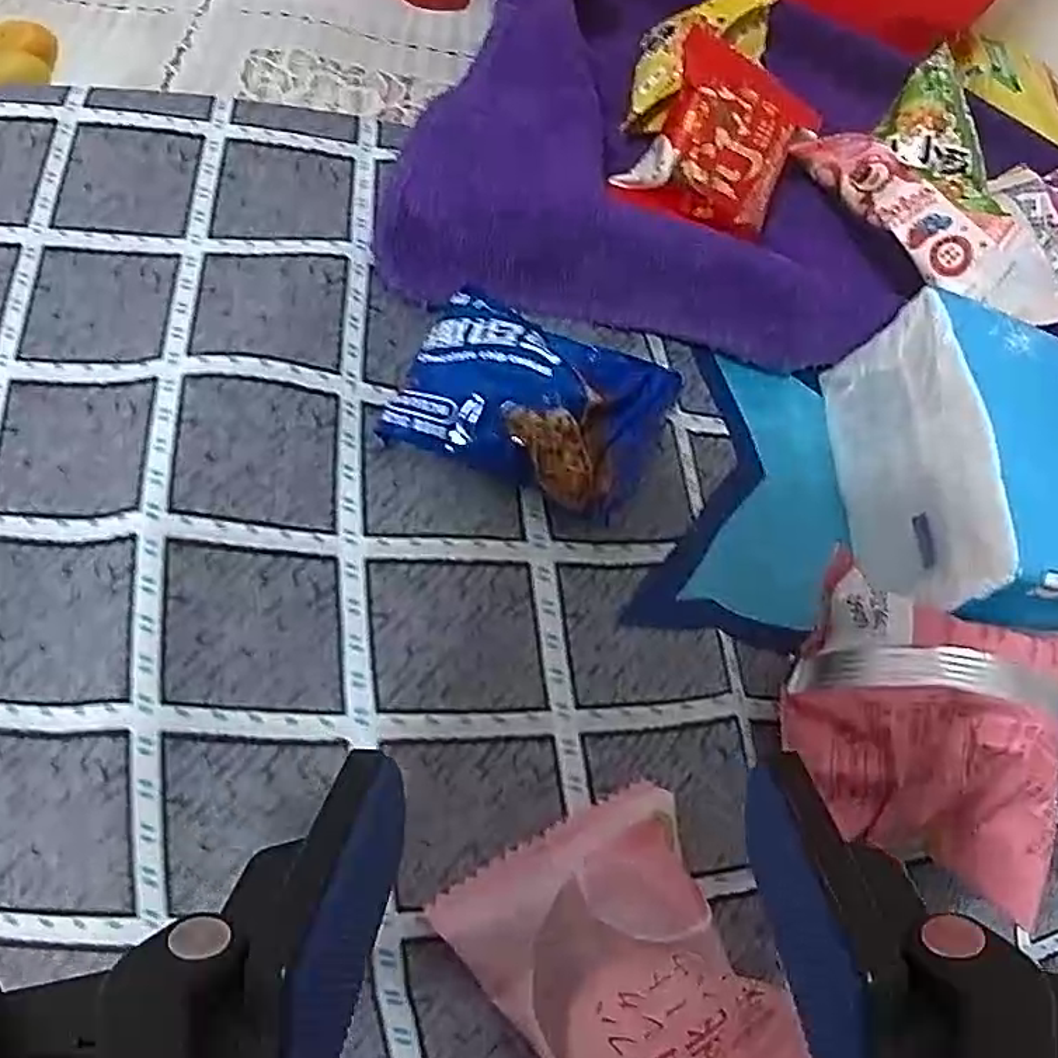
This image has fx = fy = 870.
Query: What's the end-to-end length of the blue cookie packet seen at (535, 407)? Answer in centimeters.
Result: Estimated 6.1 cm.
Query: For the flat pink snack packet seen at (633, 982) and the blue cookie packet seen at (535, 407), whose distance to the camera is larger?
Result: The blue cookie packet, it's more distant.
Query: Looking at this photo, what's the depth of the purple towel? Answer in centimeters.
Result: Roughly 19.5 cm from the viewpoint.
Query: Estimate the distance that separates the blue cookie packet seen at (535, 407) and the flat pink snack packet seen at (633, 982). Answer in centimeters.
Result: I'd say 12.2 cm.
